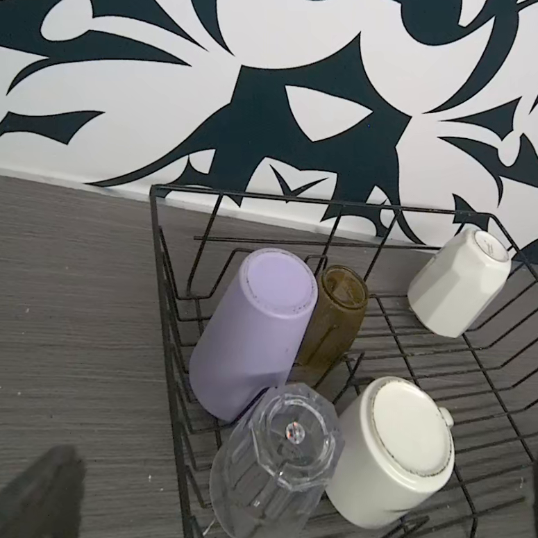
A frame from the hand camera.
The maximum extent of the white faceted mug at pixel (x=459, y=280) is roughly 4.9 inches.
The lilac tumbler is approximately 2.7 inches in width.
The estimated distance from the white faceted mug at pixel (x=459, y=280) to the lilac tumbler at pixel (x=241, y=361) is 11.0 inches.
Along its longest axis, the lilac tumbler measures 5.7 inches.
